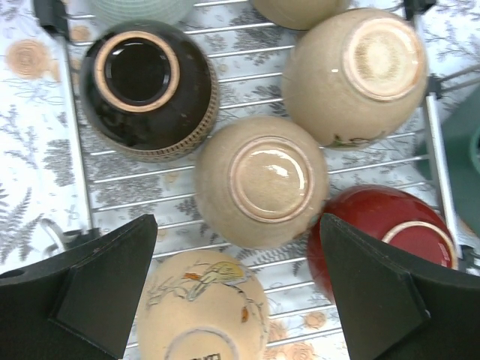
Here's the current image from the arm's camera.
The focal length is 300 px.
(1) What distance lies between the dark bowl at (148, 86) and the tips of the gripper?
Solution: About 4.3in straight-line.
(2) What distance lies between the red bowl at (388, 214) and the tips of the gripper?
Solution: About 4.9in straight-line.
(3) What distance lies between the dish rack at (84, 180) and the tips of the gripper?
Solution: About 5.6in straight-line.
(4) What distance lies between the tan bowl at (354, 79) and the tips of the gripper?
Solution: About 5.3in straight-line.
